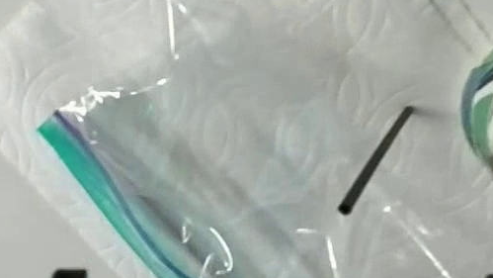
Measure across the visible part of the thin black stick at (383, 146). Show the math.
True size ≈ 5.3 cm
Endpoints: (342, 213), (409, 106)
Size in the image = √((409 − 342)² + (213 − 106)²) = 126 px
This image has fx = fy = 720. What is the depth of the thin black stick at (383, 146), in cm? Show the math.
Depth = focal length × true size / size in the image = 720 × 5.3 / 126 = 30.3 cm
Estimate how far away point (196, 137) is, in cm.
31.5
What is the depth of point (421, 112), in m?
0.30
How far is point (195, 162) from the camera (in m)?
0.32
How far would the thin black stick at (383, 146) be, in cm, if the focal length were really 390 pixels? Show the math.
Depth = focal length × true size / size in the image = 390 × 5.3 / 126 = 16.4 cm
